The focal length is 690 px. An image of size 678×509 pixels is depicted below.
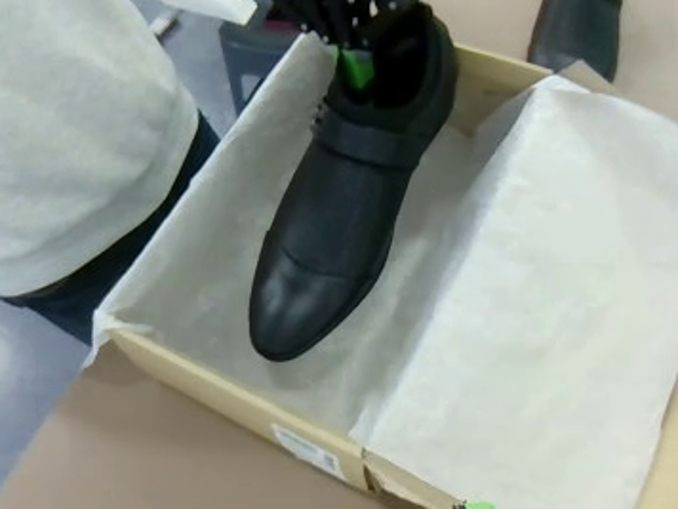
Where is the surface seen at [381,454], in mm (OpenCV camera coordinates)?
(26, 115, 388)

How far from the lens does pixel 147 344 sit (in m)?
0.444

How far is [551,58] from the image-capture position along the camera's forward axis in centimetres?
63.0

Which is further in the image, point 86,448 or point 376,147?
point 86,448

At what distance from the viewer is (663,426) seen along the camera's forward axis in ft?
1.590

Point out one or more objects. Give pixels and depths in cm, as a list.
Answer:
- shoe (357,172): 45.3 cm

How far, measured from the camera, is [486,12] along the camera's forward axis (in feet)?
2.406

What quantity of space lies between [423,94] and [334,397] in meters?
0.241

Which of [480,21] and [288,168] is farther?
[480,21]

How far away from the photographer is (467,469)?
40.6cm

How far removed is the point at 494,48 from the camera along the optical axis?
703 millimetres

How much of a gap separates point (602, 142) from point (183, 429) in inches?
15.80

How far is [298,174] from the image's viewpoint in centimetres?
48.2

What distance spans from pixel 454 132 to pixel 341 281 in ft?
0.809

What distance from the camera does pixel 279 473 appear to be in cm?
51.0

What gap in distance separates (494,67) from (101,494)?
472 mm

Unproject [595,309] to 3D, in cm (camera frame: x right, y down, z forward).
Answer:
(18.5, 3.7, 47.5)

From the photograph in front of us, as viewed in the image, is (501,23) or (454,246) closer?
(454,246)
